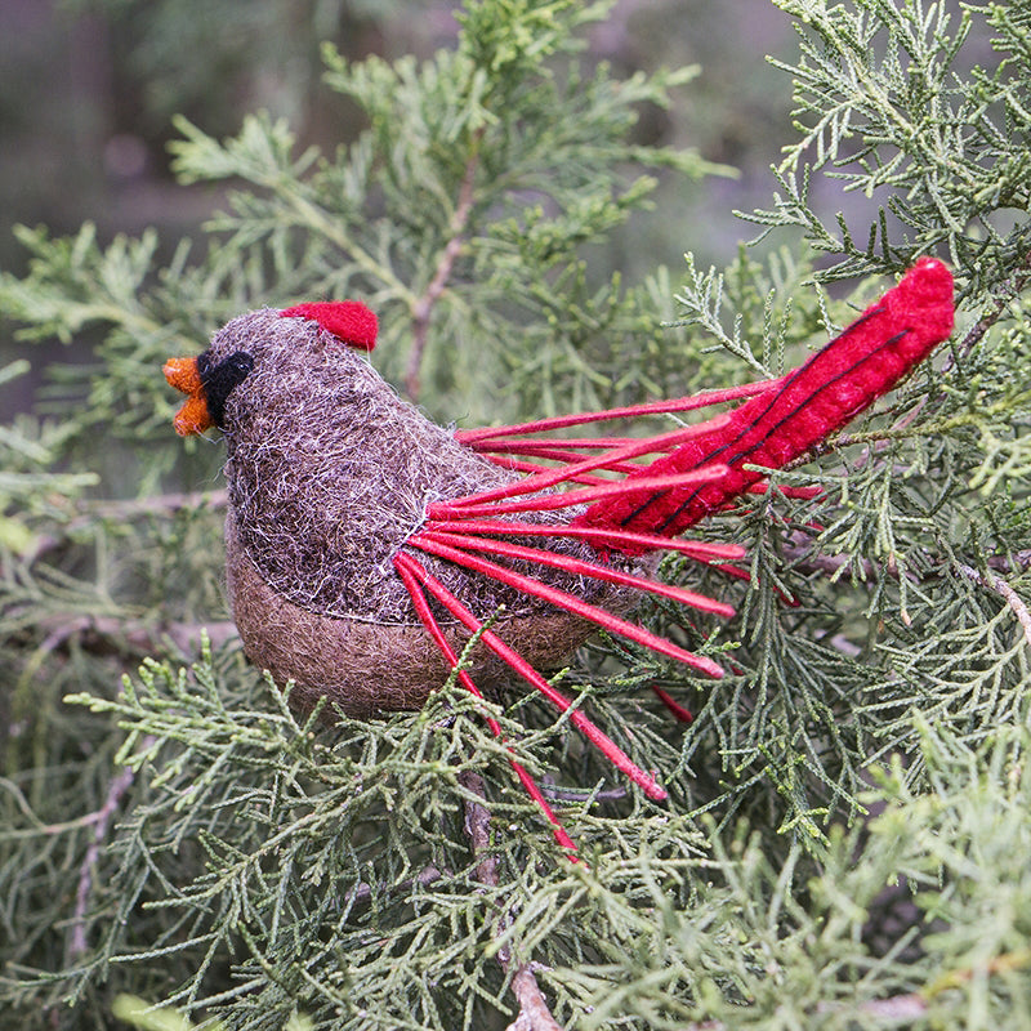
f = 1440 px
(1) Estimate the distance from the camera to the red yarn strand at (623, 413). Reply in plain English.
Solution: Around 0.261 m.
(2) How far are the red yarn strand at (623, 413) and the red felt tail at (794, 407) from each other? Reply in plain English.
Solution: Roughly 0.039 m.
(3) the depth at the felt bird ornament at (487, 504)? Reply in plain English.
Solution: About 0.250 m.
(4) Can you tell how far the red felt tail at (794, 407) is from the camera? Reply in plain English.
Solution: About 0.233 m.
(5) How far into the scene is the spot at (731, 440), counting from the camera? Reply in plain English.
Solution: Somewhere near 0.237 m.
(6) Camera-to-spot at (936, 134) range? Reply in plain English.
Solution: 0.248 m, roughly.
